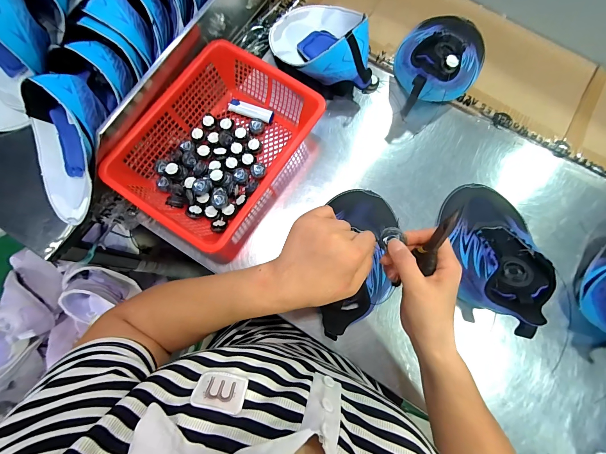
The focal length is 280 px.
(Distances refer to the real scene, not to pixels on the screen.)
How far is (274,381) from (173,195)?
33.9cm

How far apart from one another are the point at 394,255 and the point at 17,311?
2.609ft

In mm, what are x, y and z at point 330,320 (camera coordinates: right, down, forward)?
(37, 124, 370)

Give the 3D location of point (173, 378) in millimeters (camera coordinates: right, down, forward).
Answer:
(-107, 124, 228)

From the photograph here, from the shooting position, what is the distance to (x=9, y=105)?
0.50 metres

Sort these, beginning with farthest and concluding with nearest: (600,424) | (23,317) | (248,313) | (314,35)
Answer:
1. (23,317)
2. (314,35)
3. (600,424)
4. (248,313)

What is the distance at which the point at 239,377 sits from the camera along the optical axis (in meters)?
0.24

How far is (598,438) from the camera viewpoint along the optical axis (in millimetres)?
390

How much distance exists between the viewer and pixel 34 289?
679mm

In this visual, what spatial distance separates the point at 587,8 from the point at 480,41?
0.761 ft

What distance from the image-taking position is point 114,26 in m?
0.42

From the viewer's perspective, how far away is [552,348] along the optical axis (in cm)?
41.7

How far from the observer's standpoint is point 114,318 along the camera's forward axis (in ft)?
1.00

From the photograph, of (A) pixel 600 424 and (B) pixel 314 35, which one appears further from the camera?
(B) pixel 314 35

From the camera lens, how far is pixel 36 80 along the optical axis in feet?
1.21

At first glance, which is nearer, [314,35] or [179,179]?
[179,179]

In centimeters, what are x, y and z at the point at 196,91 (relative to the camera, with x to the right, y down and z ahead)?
(-18.3, -23.4, 47.9)

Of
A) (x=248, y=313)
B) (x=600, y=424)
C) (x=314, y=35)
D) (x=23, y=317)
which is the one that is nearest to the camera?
(x=248, y=313)

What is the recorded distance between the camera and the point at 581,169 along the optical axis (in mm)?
484

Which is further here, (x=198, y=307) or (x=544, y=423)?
(x=544, y=423)

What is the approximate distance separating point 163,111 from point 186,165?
90 millimetres

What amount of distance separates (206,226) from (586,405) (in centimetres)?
62.7

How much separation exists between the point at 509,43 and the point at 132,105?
0.69 metres
